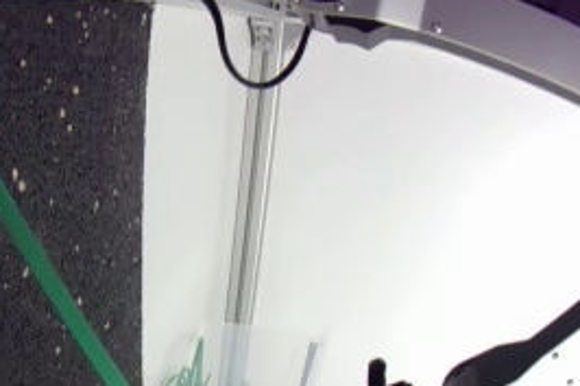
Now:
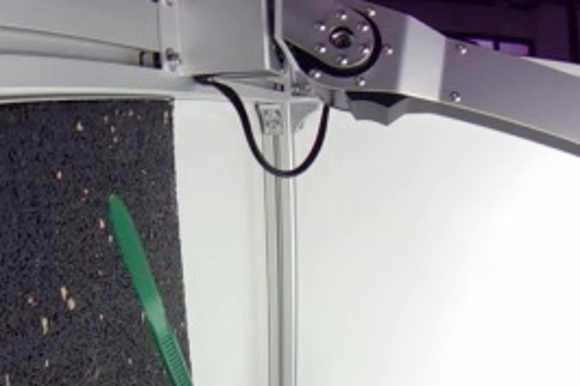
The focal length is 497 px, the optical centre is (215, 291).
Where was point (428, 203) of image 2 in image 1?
[409, 141]
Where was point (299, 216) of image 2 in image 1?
[278, 132]
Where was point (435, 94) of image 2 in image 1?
[415, 24]
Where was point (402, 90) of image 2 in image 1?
[381, 17]
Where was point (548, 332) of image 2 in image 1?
[511, 291]
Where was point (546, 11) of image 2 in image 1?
out of view
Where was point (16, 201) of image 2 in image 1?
out of view
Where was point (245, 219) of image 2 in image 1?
[221, 128]
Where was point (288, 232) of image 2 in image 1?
[265, 147]
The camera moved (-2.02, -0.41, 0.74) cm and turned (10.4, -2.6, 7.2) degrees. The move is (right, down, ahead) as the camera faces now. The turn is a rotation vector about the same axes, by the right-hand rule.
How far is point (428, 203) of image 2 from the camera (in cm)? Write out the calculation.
Match in image 1: (409, 141)
Lens distortion: too large to triangulate
Depth ≈ 65.7 cm
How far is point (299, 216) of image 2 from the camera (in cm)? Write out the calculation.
Match in image 1: (278, 132)
Lens distortion: too large to triangulate
Depth ≈ 72.3 cm
